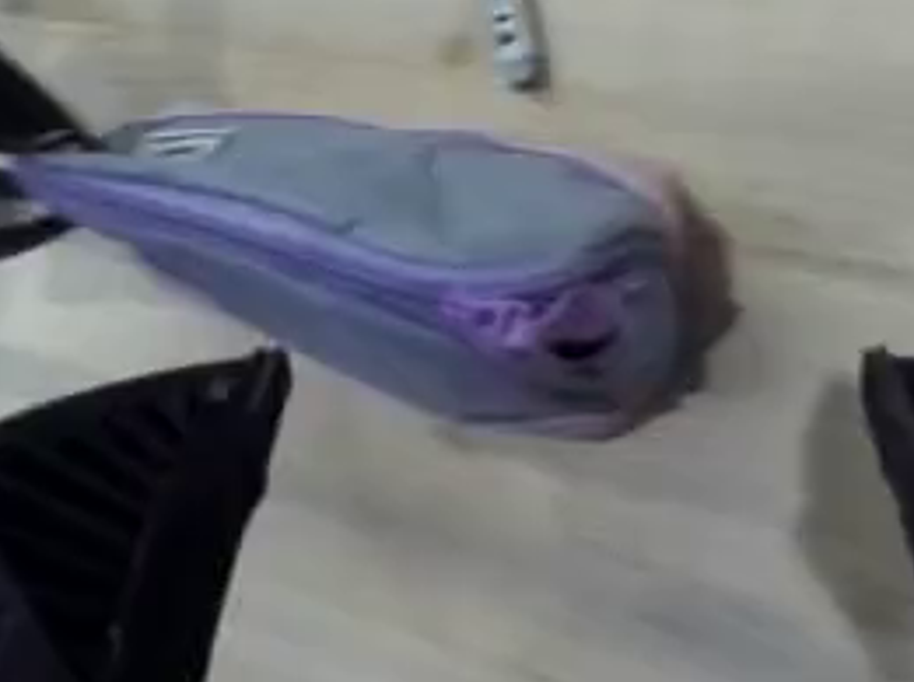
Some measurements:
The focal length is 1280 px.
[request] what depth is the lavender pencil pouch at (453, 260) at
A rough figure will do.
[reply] 0.32 m
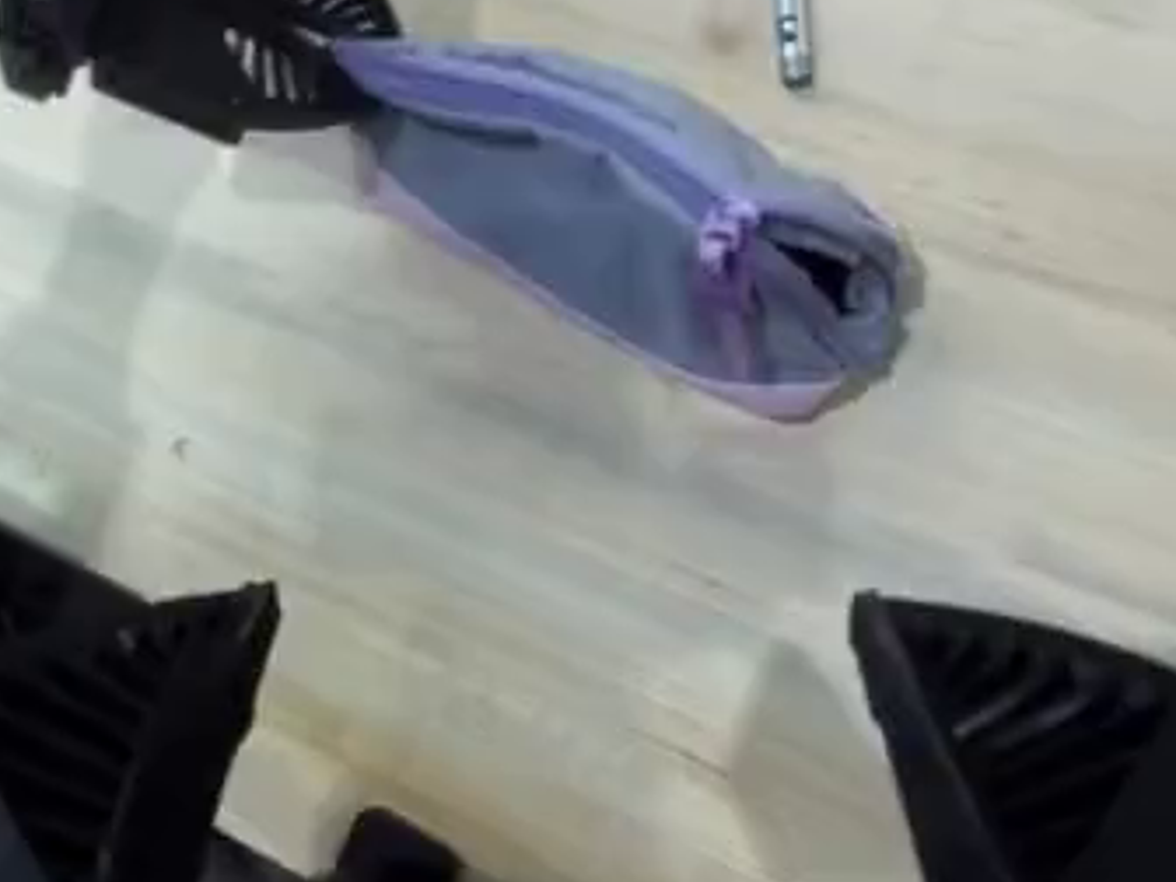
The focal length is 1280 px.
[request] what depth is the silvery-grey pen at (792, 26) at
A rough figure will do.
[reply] 0.46 m
